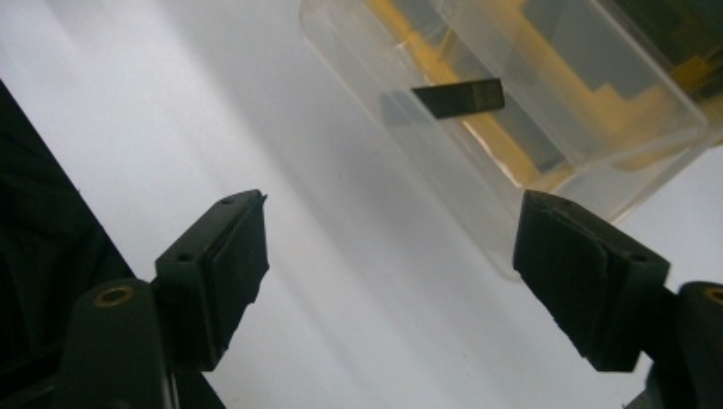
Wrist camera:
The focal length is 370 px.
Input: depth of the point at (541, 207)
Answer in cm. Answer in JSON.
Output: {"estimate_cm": 9.1}
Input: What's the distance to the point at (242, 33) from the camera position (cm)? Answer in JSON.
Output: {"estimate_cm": 32.3}
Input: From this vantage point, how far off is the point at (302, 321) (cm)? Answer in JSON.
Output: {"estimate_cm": 29.6}
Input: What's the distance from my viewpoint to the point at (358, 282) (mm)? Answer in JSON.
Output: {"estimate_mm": 300}
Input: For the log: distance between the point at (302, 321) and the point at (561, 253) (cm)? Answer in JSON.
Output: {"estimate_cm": 24.6}
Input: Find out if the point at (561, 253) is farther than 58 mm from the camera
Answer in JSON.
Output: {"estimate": true}
